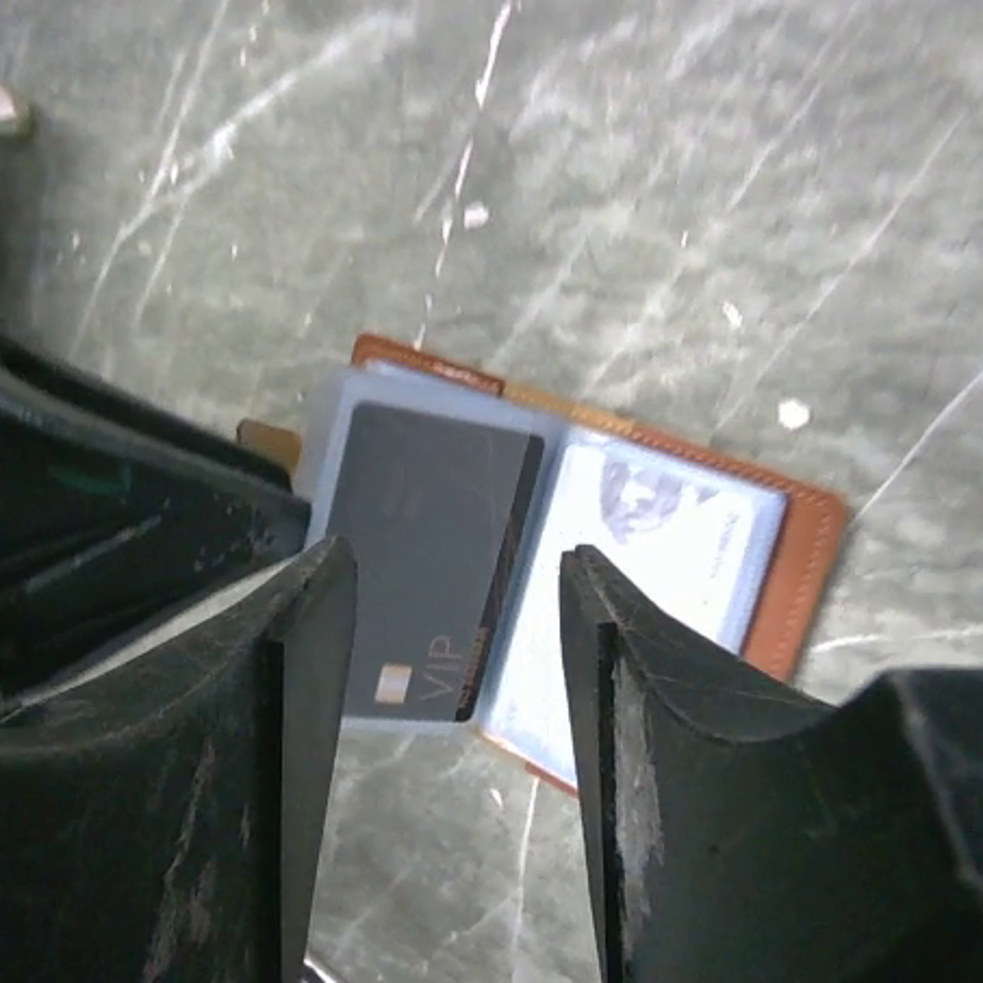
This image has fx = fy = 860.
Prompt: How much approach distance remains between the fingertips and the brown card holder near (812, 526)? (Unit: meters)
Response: Along the gripper's pointing direction, the brown card holder near (812, 526) lies ahead of the fingertips by 0.037m.

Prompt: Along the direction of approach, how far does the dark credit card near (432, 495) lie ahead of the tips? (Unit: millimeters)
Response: Looking down the gripper's axis, the fingertips are behind the dark credit card near (432, 495) by 52mm.

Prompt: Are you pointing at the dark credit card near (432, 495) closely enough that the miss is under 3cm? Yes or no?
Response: No

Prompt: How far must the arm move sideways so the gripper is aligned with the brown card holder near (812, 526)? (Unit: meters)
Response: To line the gripper up with the brown card holder near (812, 526), it needs to move 0.081m right.

